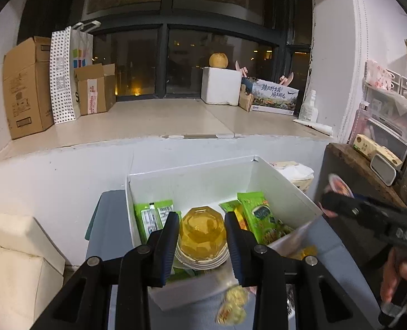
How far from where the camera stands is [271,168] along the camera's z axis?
344 millimetres

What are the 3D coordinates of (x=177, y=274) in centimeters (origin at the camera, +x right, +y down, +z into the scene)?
(-4.1, 17.2, 23.1)

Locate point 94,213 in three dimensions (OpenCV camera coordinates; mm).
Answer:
(-349, 151, 453)

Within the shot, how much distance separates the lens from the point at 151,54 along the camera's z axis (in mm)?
730

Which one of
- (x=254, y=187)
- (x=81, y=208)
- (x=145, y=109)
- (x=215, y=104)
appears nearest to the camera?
(x=254, y=187)

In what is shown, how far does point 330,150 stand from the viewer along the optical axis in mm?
581

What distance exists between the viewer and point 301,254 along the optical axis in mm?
260

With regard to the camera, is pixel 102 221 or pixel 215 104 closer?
pixel 102 221

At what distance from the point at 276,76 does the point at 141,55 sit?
817 mm

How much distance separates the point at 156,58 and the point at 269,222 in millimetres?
881

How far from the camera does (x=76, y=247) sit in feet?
1.715

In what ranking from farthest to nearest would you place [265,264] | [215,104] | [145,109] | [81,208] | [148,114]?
[215,104] → [145,109] → [148,114] → [81,208] → [265,264]

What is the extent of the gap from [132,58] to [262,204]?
887 millimetres

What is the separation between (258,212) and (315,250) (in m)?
0.151

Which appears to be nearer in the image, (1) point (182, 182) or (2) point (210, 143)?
(1) point (182, 182)

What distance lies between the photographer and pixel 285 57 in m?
0.835

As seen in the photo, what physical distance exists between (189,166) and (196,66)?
0.741m

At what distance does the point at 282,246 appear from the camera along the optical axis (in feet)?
0.672

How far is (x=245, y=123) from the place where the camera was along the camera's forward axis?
1.865 ft

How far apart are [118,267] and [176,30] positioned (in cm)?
98.7

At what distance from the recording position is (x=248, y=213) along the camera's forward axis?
310mm

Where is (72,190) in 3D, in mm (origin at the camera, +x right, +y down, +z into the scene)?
(-390, 72, 398)

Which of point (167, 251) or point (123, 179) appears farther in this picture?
point (123, 179)
